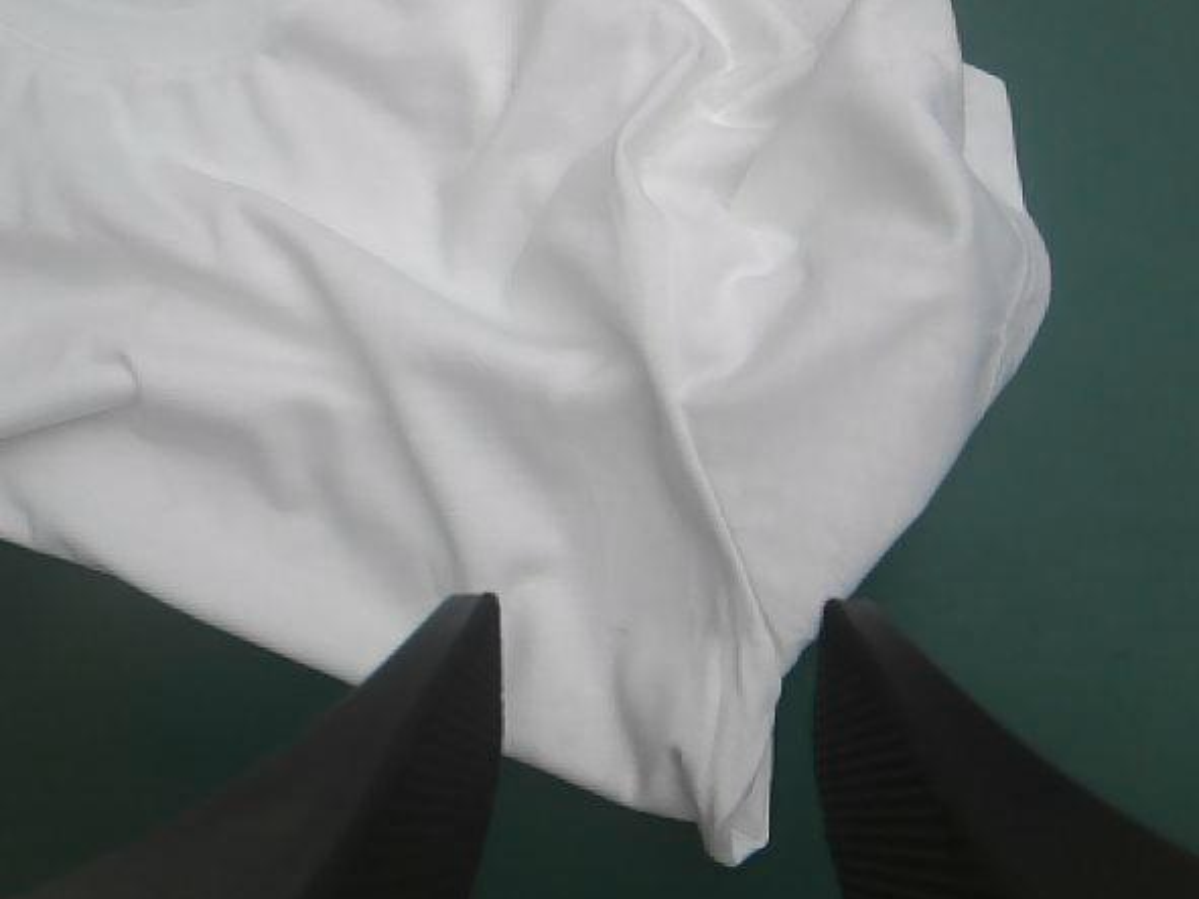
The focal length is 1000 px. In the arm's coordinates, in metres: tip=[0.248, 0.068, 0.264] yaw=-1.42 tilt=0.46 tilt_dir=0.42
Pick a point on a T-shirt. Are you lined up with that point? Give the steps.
T-shirt: pixel (597, 295)
Spot straight below the gripper: (721, 566)
Offset right in the picture ~ -0.038 m
Offset up in the picture ~ 0.080 m
Picture right, in the arm's axes = (cos(yaw), sin(yaw)) = (cos(-1.42), sin(-1.42)) = (0.150, -0.989)
Picture up, in the arm's axes = (-sin(yaw), cos(yaw)) = (0.989, 0.150)
Move = offset right * picture right + offset up * picture up = -0.038 * (0.150, -0.989) + 0.080 * (0.989, 0.150) = (0.073, 0.050) m
New position = tip + move = (0.248, 0.068) + (0.073, 0.050) = (0.321, 0.118) m
Distance to move = sqrt(0.073**2 + 0.050**2) = 0.088 m
Lined up (within 0.02 m)? 0.088 >= 0.02, so no
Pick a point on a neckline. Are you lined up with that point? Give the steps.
Neckline: pixel (102, 35)
Spot straight below the gripper: (721, 566)
Offset right in the picture ~ -0.207 m
Offset up in the picture ~ 0.167 m
Picture right, in the arm's axes = (cos(yaw), sin(yaw)) = (cos(-1.42), sin(-1.42)) = (0.150, -0.989)
Picture up, in the arm's axes = (-sin(yaw), cos(yaw)) = (0.989, 0.150)
Move = offset right * picture right + offset up * picture up = -0.207 * (0.150, -0.989) + 0.167 * (0.989, 0.150) = (0.134, 0.230) m
New position = tip + move = (0.248, 0.068) + (0.134, 0.230) = (0.382, 0.298) m
Distance to move = sqrt(0.134**2 + 0.230**2) = 0.266 m
Lined up (within 0.02 m)? 0.266 >= 0.02, so no
